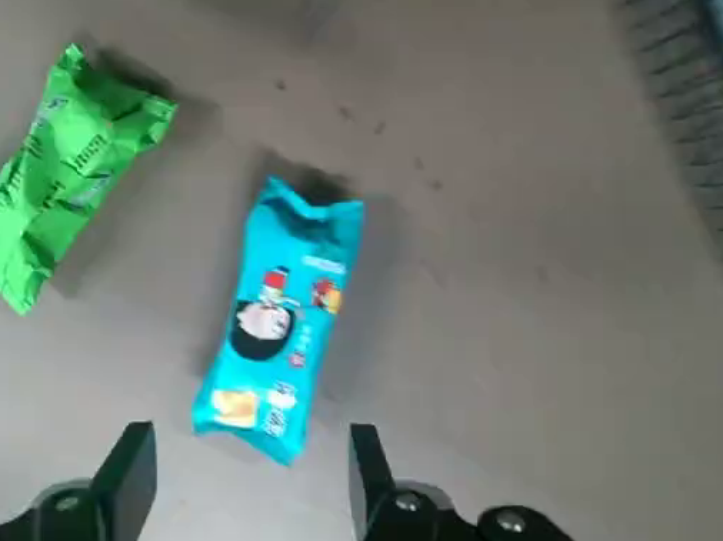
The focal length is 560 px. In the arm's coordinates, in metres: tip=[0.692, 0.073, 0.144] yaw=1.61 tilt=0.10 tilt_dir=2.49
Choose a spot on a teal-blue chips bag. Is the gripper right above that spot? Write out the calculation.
Teal-blue chips bag: pixel (276, 321)
Going straight down, the gripper lands at: (253, 360)
Gap right in the picture ≈ 0.011 m
Gap up in the picture ≈ 0.018 m
Picture right, in the arm's axes = (cos(yaw), sin(yaw)) = (cos(1.61), sin(1.61)) = (-0.039, 0.999)
Picture up, in the arm's axes = (-sin(yaw), cos(yaw)) = (-0.999, -0.039)
Move = gap right × picture right + gap up × picture up = 0.011 × (-0.039, 0.999) + 0.018 × (-0.999, -0.039) = (-0.018, 0.010) m
New position = tip + move = (0.692, 0.073) + (-0.018, 0.010) = (0.674, 0.083) m
Distance to move = √((-0.018)² + 0.010²) = 0.021 m
Lined up (within 0.02 m)? 0.021 ≥ 0.02, so no
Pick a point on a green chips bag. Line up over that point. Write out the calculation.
Green chips bag: pixel (49, 213)
Going straight down, the gripper lands at: (253, 360)
Gap right in the picture ≈ -0.089 m
Gap up in the picture ≈ 0.069 m
Picture right, in the arm's axes = (cos(yaw), sin(yaw)) = (cos(1.61), sin(1.61)) = (-0.039, 0.999)
Picture up, in the arm's axes = (-sin(yaw), cos(yaw)) = (-0.999, -0.039)
Move = gap right × picture right + gap up × picture up = -0.089 × (-0.039, 0.999) + 0.069 × (-0.999, -0.039) = (-0.065, -0.092) m
New position = tip + move = (0.692, 0.073) + (-0.065, -0.092) = (0.627, -0.019) m
Distance to move = √((-0.065)² + (-0.092)²) = 0.113 m
Lined up already (within 0.02 m)? 0.113 ≥ 0.02, so no
